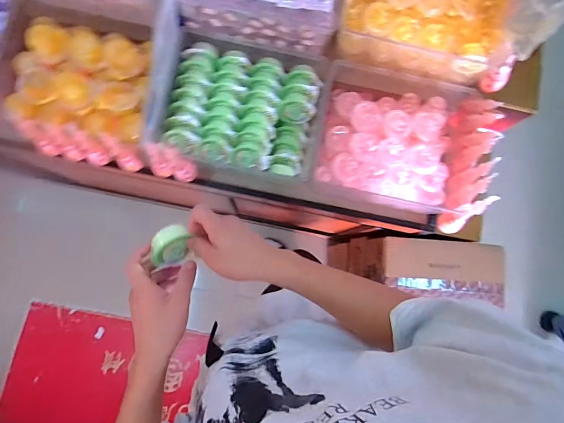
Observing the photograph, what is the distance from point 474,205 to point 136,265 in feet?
1.915

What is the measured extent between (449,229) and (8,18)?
94.0 cm

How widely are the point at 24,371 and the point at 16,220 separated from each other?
25.41 inches

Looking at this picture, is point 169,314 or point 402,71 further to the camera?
point 402,71

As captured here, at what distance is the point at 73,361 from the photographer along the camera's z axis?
1.366 metres

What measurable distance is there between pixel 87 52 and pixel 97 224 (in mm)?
1190

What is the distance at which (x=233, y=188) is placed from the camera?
34.50 inches

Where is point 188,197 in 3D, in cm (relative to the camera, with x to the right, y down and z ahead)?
(-33.8, -5.2, 130.4)

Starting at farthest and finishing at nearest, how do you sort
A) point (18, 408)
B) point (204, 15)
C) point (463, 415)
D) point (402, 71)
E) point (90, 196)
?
point (90, 196), point (18, 408), point (402, 71), point (204, 15), point (463, 415)

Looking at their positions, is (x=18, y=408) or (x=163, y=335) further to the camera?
(x=18, y=408)

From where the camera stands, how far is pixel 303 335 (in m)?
0.444

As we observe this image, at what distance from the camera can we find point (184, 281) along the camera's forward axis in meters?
0.465

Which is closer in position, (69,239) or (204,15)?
(204,15)

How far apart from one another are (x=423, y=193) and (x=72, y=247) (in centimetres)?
160.9

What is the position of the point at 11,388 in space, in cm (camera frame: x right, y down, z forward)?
(-98.7, 64.6, 132.1)

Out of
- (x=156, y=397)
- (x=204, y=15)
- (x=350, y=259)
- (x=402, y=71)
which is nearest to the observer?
(x=156, y=397)

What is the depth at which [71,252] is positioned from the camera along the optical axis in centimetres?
169.9

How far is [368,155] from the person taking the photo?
0.697 m

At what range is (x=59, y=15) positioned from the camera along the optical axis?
2.495 ft

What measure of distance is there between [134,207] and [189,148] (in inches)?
46.09

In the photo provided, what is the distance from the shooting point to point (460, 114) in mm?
755

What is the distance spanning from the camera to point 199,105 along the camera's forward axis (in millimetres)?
701

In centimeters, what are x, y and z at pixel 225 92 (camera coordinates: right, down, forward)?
(-11.2, -23.6, 71.9)
